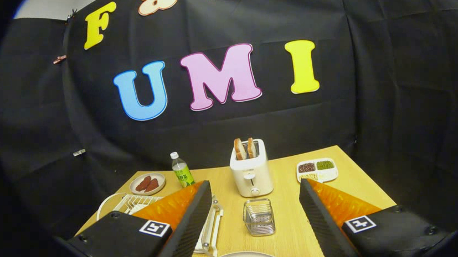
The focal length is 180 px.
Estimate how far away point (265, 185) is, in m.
0.545
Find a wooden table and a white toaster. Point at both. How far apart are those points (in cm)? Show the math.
Wooden table: at (284, 236), depth ≈ 36.3 cm
White toaster: at (251, 169), depth ≈ 52.9 cm
Gap across the image ≈ 19.6 cm
Depth gap = 52.9 - 36.3 = 16.6 cm
Distance = sqrt(gap across the image^2 + depth gap^2) = sqrt(19.6^2 + 16.6^2) = 25.7 cm
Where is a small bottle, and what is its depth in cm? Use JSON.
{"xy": [181, 169], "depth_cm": 59.6}
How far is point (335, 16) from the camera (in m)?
0.836
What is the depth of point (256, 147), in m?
0.663
